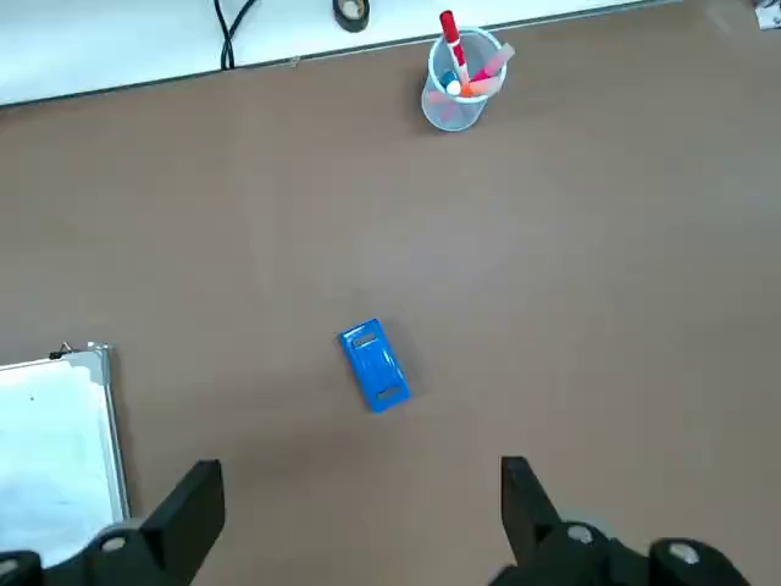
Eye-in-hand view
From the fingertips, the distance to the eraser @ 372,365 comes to 423 millimetres.
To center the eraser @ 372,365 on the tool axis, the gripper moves 17 millimetres to the left and 80 millimetres down.
